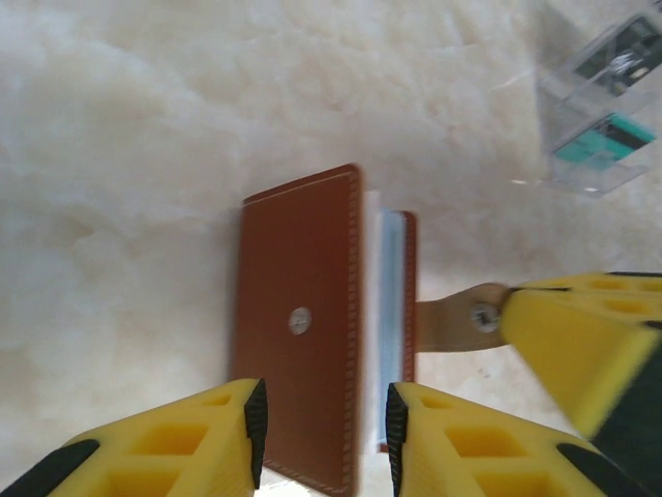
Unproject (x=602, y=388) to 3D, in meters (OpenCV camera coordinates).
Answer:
(0.070, 0.034, 0.101)

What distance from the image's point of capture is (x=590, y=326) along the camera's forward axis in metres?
0.105

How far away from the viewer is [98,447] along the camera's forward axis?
62 millimetres

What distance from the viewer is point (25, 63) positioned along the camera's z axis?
14.8 centimetres

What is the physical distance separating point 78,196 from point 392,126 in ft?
0.587

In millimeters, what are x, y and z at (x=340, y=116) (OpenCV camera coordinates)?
(9, -77, 231)

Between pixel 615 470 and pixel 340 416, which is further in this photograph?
pixel 340 416

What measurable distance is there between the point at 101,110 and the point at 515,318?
0.171 metres

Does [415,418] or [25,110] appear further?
[25,110]

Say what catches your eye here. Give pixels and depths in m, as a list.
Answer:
- outer cover [300,353]: 0.138 m

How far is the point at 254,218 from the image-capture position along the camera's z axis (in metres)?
0.174

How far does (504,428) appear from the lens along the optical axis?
7.0 cm

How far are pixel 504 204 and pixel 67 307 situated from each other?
0.962 ft

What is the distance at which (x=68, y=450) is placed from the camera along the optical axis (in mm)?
61

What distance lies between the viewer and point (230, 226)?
0.612 ft

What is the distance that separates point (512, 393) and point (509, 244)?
0.110m

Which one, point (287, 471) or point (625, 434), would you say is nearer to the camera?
point (625, 434)

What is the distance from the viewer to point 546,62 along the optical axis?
383 millimetres
